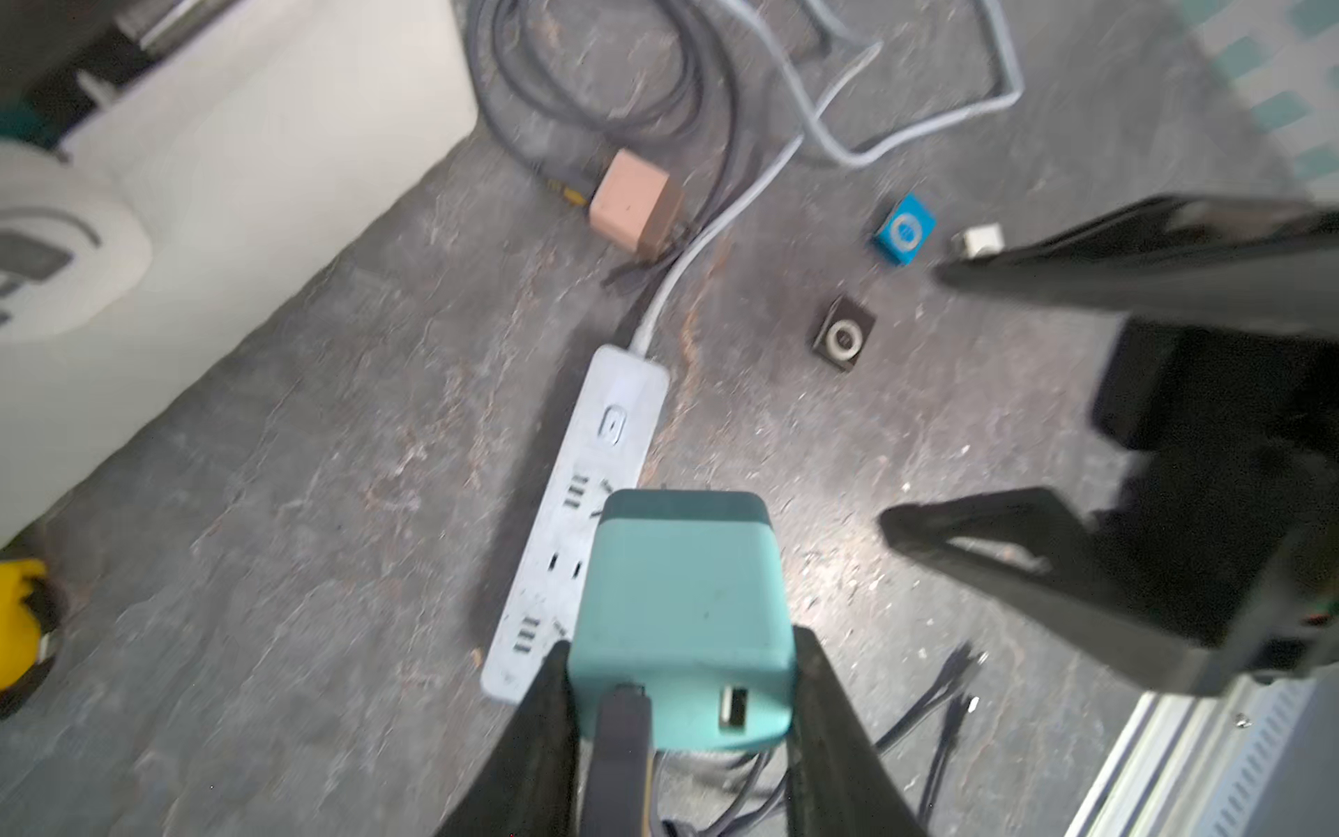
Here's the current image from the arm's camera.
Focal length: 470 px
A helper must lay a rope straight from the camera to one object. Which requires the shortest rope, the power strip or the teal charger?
The teal charger

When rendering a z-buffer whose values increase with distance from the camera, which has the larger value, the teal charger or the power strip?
The power strip

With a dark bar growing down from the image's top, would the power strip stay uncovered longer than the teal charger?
No

